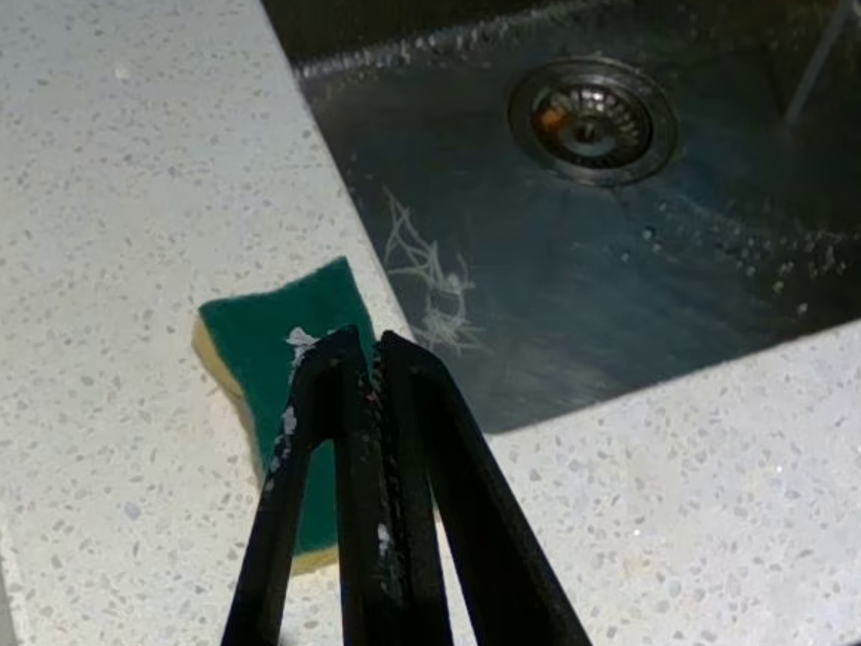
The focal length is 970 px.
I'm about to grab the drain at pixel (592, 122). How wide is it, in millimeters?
It's about 111 mm across.

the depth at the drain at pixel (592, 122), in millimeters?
Its depth is about 655 mm.

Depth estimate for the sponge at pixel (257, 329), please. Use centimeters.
About 31.9 cm.

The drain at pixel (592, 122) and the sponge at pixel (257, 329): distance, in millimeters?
My estimate is 434 mm.

